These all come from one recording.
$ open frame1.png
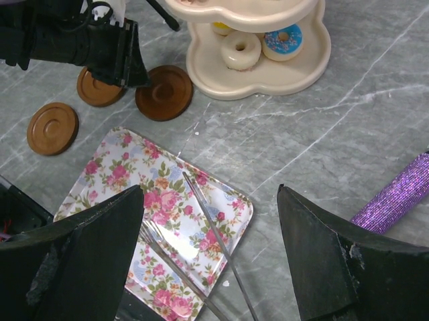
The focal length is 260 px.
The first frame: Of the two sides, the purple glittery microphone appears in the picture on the right.
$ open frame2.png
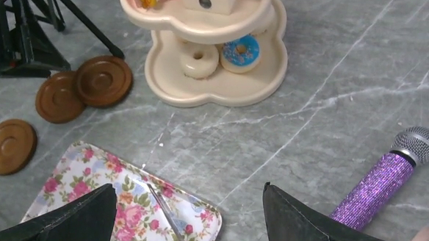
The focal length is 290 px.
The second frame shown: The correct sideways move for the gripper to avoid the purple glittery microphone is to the left.
